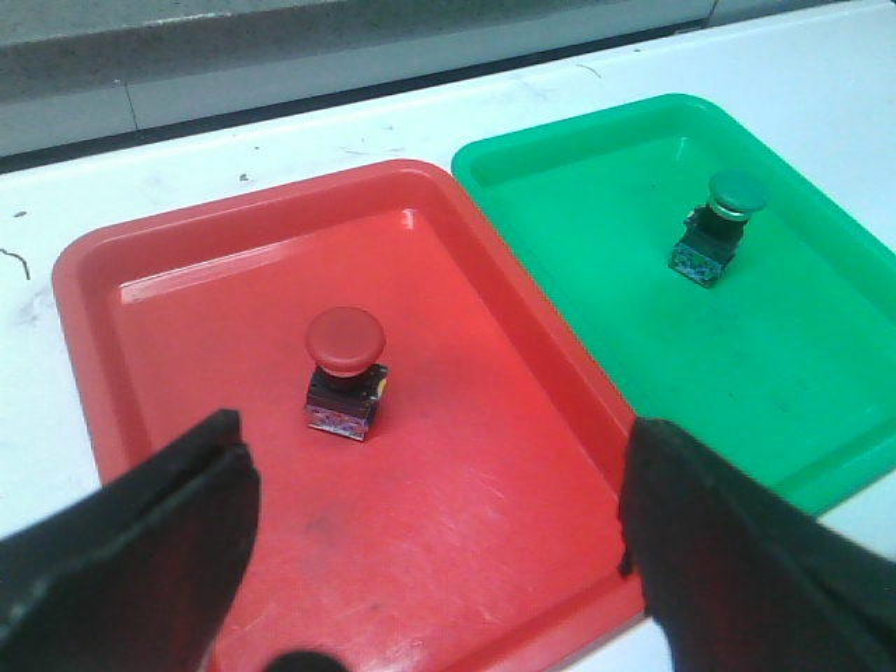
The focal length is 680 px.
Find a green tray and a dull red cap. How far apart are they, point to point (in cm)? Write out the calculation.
Green tray: at (770, 363), depth ≈ 44.9 cm
Dull red cap: at (343, 339), depth ≈ 33.0 cm
Gap across the image ≈ 26.1 cm
Depth gap = 44.9 - 33.0 = 11.9 cm
Straight-line distance = sqrt(gap across the image^2 + depth gap^2) = sqrt(26.1^2 + 11.9^2) = 28.7 cm
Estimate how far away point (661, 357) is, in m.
0.443
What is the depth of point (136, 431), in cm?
35.7
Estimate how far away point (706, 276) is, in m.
0.484
